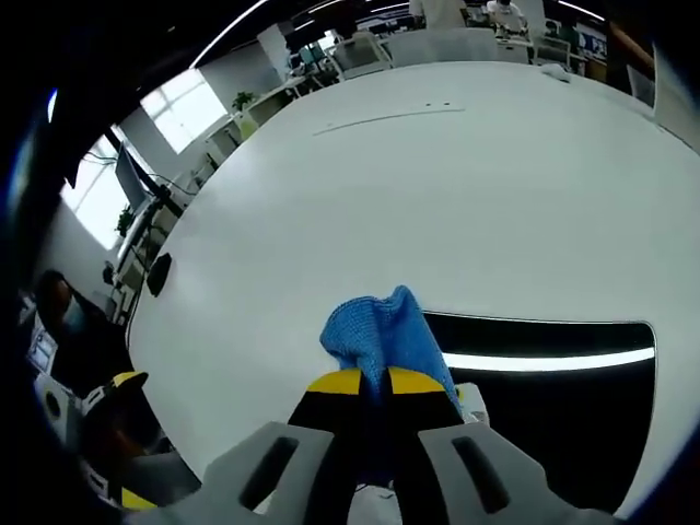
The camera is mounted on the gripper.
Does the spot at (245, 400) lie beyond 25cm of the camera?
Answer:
no
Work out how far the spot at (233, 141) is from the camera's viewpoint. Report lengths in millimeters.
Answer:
3679mm
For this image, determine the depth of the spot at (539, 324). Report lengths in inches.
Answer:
4.3in
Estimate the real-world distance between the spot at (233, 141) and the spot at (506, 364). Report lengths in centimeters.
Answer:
522.1cm
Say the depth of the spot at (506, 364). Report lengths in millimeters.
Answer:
105mm
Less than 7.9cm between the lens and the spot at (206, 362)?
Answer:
no
